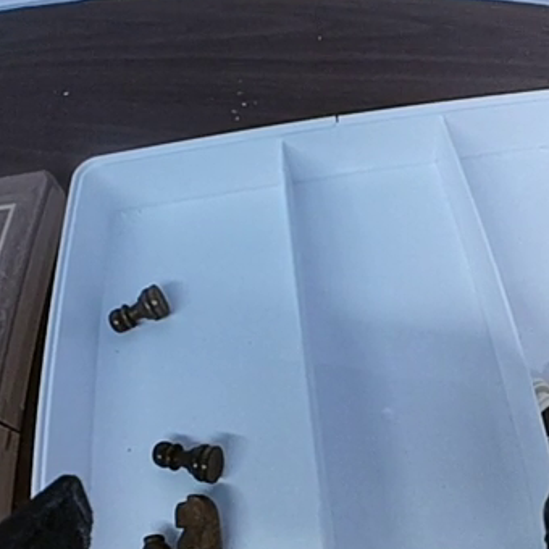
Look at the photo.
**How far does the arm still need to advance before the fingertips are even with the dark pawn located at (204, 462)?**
7.8 centimeters

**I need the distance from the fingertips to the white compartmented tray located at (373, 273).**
16.3 centimeters

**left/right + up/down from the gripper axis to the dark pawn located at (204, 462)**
4.3 centimeters to the left / 7.7 centimeters down

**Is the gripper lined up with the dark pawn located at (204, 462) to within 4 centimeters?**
no

